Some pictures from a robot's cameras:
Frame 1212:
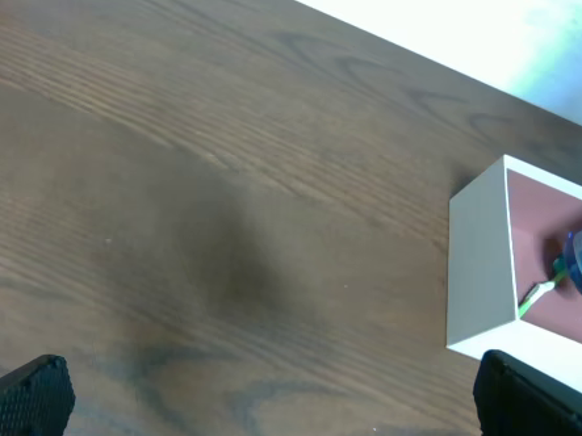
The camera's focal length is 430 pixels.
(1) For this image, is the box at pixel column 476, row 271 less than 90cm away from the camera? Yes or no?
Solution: yes
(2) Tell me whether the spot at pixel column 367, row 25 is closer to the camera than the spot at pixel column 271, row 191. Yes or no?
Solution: no
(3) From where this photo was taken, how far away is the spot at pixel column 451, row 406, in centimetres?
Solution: 39.8cm
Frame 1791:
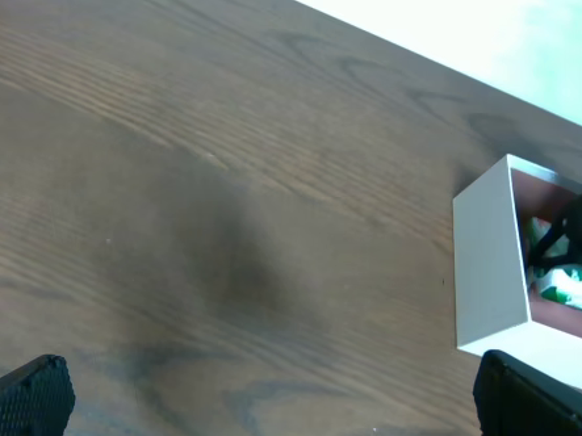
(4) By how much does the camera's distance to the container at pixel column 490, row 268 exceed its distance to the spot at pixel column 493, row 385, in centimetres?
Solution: 33.3cm
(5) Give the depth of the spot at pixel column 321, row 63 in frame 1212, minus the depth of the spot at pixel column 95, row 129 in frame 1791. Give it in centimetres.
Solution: 16.4cm
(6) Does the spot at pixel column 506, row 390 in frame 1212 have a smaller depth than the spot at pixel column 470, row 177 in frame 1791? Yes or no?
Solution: yes
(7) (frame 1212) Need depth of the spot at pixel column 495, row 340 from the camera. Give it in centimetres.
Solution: 39.8cm
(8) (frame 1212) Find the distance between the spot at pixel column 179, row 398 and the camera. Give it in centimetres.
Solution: 32.3cm
